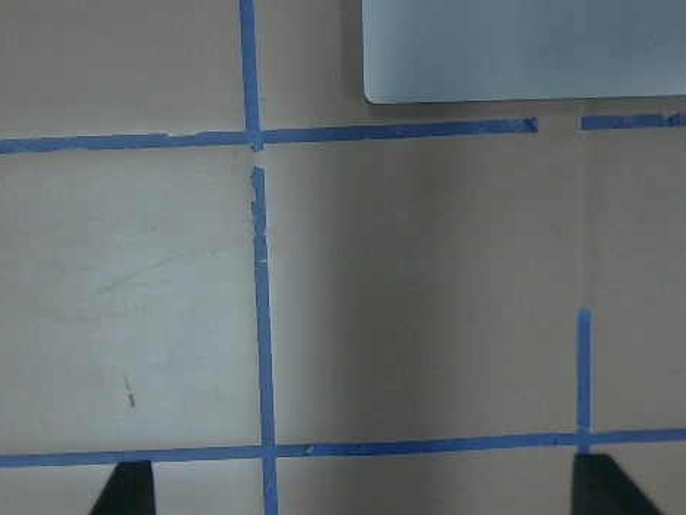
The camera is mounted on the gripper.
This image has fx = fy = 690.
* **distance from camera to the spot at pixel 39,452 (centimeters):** 52.3
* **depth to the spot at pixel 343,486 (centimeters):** 54.1
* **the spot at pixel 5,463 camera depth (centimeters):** 52.3
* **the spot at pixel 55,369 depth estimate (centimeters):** 51.4
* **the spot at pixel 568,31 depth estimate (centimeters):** 48.7
